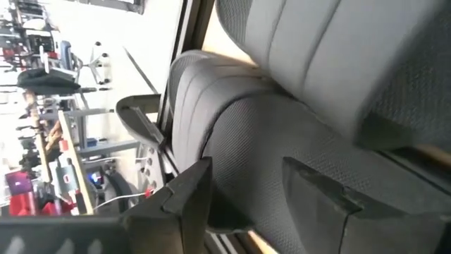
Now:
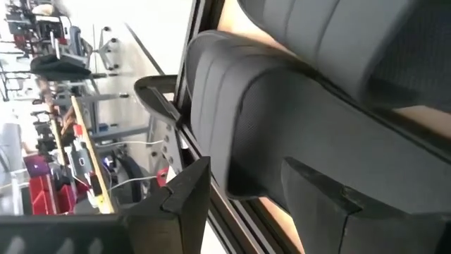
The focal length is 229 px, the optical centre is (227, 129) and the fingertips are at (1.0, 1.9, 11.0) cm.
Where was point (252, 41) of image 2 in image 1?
[236, 61]
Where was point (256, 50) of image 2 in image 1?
[239, 70]
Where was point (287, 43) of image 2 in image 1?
[270, 68]
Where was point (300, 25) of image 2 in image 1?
[285, 50]
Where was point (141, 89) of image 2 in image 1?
[124, 109]
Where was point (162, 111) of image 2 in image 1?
[144, 134]
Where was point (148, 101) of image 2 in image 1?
[129, 122]
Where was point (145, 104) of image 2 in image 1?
[126, 125]
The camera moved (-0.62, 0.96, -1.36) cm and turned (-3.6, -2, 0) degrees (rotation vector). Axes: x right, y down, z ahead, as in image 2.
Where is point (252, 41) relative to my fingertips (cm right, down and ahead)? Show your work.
Same point in image 1: (236, 61)
Lens distortion: small
Corrected for the turn = (236, 61) rotated by (3.6, 2, 0) degrees = (244, 45)
Disparity in x = 244 − 252 = -8 px, too small to triangulate
Depth by eye ≈ 16.7 cm
Right of the camera = (x − centre x) × depth ÷ focal length = (252 − 227) × 16.7 ÷ 229 = 1.8 cm
Down from the camera = (y − centre y) × depth ÷ focal length = (41 − 129) × 16.7 ÷ 229 = -6.4 cm
Offset = (right, down, depth) − fingertips = (1.8, -6.4, 16.7) − (1.0, 1.9, 11.0) = (0.8, -8.3, 5.7) cm
If I closed now, would that point be between the fingertips? no
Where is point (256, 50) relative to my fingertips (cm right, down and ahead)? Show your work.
Same point in image 1: (239, 70)
Lens distortion: small
Corrected for the turn = (239, 70) rotated by (3.6, 2, 0) degrees = (247, 54)
Disparity in x = 247 − 256 = -9 px, too small to triangulate
Depth by eye ≈ 14.2 cm
Right of the camera = (x − centre x) × depth ÷ focal length = (256 − 227) × 14.2 ÷ 229 = 1.8 cm
Down from the camera = (y − centre y) × depth ÷ focal length = (50 − 129) × 14.2 ÷ 229 = -4.9 cm
Offset = (right, down, depth) − fingertips = (1.8, -4.9, 14.2) − (1.0, 1.9, 11.0) = (0.8, -6.8, 3.2) cm
If I closed now, would that point be between the fingertips? no
